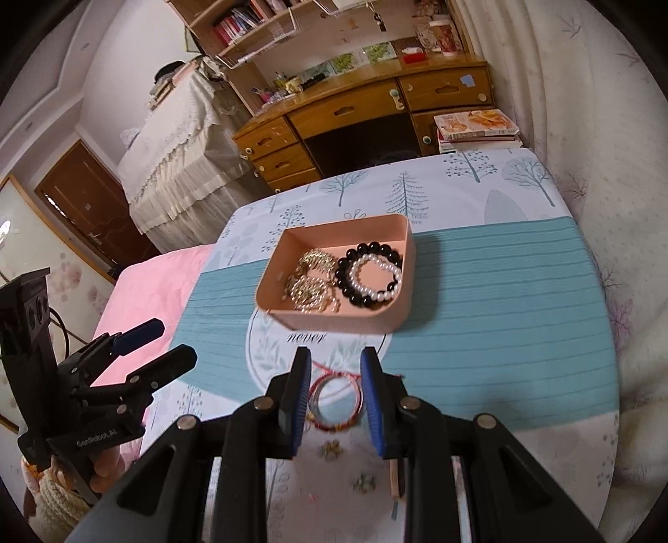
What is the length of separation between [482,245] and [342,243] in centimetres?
18.1

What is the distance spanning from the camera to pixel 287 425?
0.072m

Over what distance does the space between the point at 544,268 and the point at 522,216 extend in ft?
0.267

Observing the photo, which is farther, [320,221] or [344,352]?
[320,221]

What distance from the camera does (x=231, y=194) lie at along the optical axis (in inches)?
50.38

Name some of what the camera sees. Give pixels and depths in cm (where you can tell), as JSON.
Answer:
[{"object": "pearl bracelet", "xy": [375, 277]}, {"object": "pink tray", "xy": [392, 324], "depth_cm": 24.0}, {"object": "red cord bracelet", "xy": [334, 394]}]

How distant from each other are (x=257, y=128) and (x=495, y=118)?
99.5cm

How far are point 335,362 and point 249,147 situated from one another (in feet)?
4.003

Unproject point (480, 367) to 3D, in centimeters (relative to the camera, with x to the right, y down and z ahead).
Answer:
(12.9, 7.1, 19.3)

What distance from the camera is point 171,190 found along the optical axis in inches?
52.83

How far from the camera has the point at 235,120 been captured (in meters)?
1.132

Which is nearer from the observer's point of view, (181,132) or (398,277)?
(398,277)

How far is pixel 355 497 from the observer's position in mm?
172

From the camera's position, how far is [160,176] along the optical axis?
4.362ft

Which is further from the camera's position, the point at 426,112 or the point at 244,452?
the point at 426,112

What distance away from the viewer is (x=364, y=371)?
104 mm

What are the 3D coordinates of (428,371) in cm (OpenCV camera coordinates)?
(8.6, 7.7, 21.5)

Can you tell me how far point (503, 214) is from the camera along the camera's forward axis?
0.261 m
